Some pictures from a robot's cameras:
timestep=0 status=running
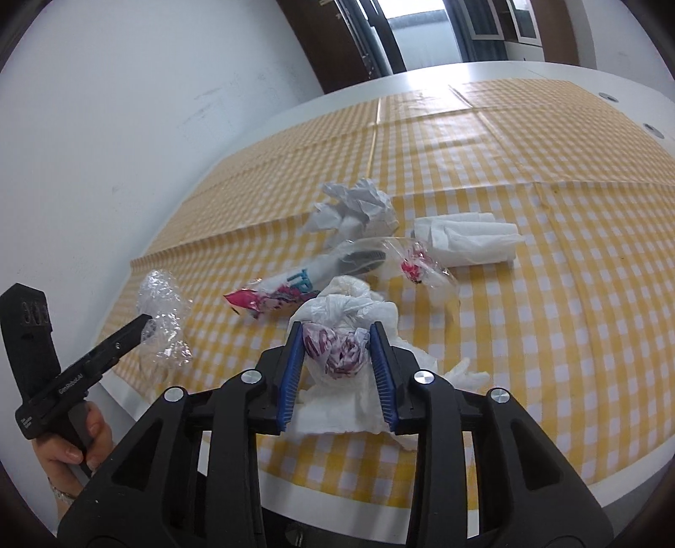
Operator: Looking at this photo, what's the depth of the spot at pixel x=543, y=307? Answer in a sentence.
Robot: The spot at pixel x=543, y=307 has a depth from the camera of 13.3 cm.
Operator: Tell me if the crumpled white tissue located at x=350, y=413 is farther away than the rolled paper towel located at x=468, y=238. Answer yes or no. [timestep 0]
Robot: no
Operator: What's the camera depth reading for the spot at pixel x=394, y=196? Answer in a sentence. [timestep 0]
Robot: In camera coordinates, the spot at pixel x=394, y=196 has a depth of 26.0 cm.
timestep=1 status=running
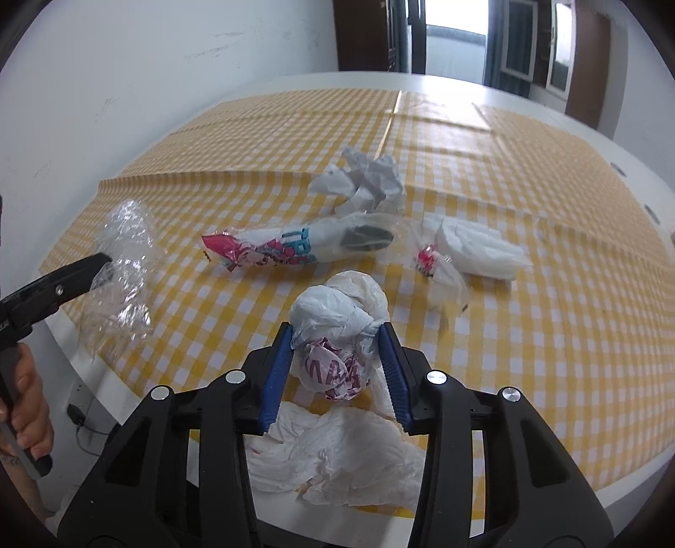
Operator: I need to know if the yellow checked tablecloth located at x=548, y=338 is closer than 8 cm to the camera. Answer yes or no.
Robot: no
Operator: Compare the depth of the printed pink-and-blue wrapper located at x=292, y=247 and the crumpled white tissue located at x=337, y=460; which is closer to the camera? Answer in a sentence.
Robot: The printed pink-and-blue wrapper located at x=292, y=247 and the crumpled white tissue located at x=337, y=460 differ in depth, and the closer of them is the crumpled white tissue.
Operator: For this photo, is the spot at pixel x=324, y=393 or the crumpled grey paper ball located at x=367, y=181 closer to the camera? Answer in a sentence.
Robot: Looking at the spot at pixel x=324, y=393 and the crumpled grey paper ball located at x=367, y=181, the camera sits closer to the spot at pixel x=324, y=393.
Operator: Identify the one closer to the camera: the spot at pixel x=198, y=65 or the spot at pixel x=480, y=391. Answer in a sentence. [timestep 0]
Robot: In the depth comparison of the spot at pixel x=198, y=65 and the spot at pixel x=480, y=391, the closer one is the spot at pixel x=480, y=391.
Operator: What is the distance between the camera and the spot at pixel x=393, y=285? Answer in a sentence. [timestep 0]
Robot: The spot at pixel x=393, y=285 sits 20.0 cm from the camera.
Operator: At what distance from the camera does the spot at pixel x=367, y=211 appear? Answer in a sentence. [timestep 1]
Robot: The spot at pixel x=367, y=211 appears at a camera distance of 19.5 cm.
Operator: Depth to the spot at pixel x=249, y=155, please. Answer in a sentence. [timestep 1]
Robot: The camera sees the spot at pixel x=249, y=155 at a depth of 33.8 cm.
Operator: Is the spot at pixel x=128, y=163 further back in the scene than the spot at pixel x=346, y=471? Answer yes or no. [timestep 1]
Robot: yes
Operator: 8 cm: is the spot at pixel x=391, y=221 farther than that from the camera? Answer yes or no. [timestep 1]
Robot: yes
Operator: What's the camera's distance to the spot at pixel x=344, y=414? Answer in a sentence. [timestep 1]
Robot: From where the picture was taken, the spot at pixel x=344, y=414 is about 12.4 cm away.
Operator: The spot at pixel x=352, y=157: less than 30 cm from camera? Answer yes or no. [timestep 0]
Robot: no
